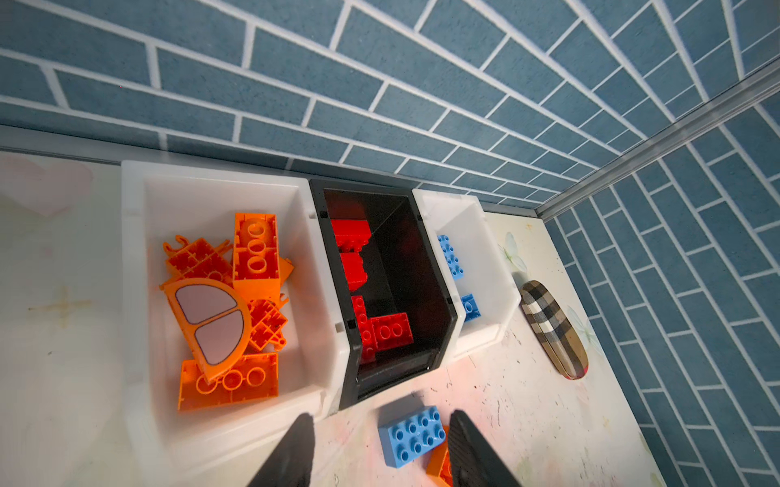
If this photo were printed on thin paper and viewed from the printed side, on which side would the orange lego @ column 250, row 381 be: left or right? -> Left
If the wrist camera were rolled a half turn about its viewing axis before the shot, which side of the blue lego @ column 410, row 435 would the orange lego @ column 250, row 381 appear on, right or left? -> Right
